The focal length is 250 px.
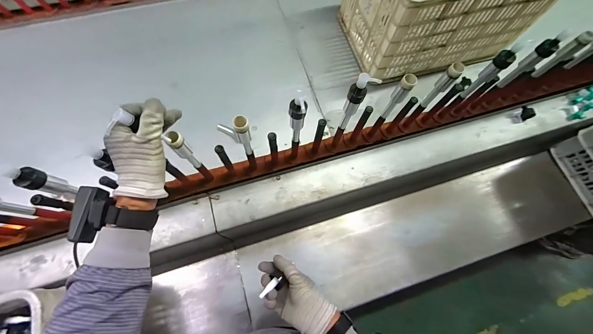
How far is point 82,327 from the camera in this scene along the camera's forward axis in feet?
0.918

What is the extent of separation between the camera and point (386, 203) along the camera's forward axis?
0.790m

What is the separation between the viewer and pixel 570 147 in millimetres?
860

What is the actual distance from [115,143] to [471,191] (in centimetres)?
92.2

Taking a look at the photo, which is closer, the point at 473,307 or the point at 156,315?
the point at 156,315

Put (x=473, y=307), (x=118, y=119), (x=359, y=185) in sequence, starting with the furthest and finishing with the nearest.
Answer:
(x=473, y=307) → (x=359, y=185) → (x=118, y=119)

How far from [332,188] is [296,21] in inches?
22.06

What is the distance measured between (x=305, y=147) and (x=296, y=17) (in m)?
0.479

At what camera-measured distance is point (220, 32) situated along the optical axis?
27.56 inches

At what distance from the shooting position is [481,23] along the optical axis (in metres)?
0.626

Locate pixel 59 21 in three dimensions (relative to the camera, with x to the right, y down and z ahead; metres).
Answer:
(-0.664, -0.409, 0.707)

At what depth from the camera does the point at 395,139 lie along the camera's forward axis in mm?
654

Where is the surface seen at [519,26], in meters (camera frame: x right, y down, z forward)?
(0.608, -0.383, 0.687)

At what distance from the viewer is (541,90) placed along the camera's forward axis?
70.9cm

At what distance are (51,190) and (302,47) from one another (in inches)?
26.71

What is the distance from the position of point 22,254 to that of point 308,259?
2.146 ft

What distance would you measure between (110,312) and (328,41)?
0.790 m

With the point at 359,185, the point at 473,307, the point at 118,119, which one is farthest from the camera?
the point at 473,307

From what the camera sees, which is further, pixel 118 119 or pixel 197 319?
pixel 197 319

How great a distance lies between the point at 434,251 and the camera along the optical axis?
746 mm

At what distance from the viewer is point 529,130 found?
2.305ft

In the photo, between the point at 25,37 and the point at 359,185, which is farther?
the point at 25,37

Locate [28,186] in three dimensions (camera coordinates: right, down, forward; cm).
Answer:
(-38.3, 2.8, 36.2)
